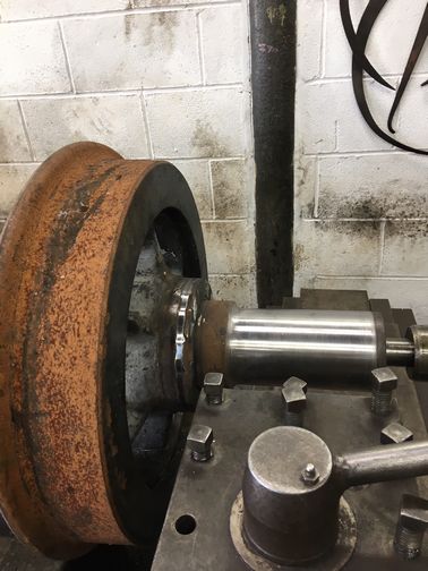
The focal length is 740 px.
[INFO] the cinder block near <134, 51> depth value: 2.2 m.
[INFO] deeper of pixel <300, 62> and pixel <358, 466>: Pixel <300, 62>.
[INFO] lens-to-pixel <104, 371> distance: 1.3 m.
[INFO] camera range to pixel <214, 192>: 2.5 m.
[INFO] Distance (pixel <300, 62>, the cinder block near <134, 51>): 0.5 m.
